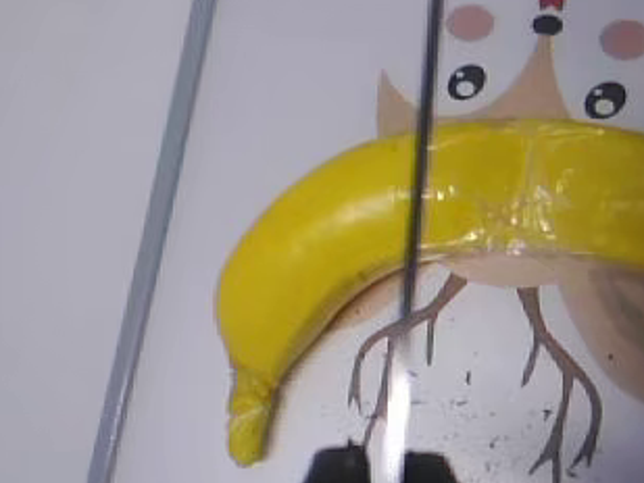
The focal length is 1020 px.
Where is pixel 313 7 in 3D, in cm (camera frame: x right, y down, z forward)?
(-0.2, -6.9, 30.3)

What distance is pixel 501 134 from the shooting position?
0.26 meters

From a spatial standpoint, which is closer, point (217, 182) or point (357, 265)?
point (357, 265)

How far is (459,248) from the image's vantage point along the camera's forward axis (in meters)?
0.25

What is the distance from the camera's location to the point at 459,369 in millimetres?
278

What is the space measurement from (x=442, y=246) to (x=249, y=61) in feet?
0.31

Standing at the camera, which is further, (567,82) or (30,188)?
(30,188)

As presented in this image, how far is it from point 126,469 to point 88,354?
3.8cm

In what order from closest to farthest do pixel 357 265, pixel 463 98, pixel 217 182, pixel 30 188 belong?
pixel 357 265, pixel 463 98, pixel 217 182, pixel 30 188

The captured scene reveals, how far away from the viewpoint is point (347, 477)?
107mm

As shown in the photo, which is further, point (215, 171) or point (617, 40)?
point (215, 171)

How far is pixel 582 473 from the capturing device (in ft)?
0.87

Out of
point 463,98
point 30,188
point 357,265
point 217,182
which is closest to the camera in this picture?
point 357,265

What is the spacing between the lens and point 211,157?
0.31 meters

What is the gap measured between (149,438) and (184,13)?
0.13 metres

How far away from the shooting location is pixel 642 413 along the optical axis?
0.854 feet

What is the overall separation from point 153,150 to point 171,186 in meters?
0.01

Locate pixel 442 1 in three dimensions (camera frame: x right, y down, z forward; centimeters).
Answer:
(3.4, -6.8, 28.9)

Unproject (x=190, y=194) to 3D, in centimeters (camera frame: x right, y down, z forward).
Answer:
(-4.0, -1.4, 31.4)

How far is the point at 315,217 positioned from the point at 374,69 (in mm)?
55

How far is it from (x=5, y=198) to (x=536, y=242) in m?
0.18

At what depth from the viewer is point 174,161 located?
1.036 feet

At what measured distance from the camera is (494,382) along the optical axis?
274 mm
